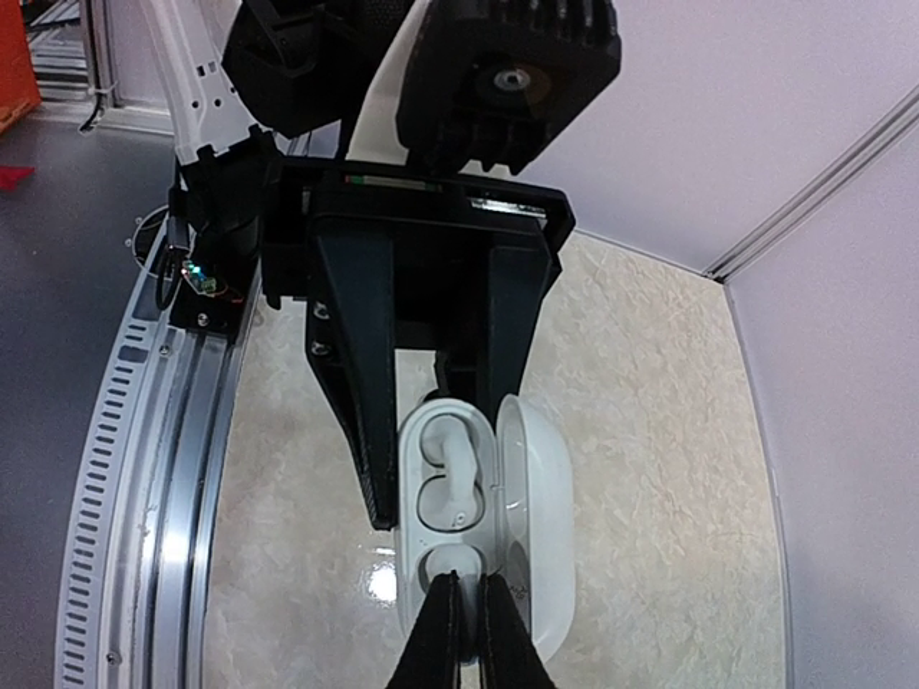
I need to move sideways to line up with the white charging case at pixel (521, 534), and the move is 0.012 m right.
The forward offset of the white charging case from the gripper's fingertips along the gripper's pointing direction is 0.009 m.
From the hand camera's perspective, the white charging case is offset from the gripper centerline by 0.009 m up.
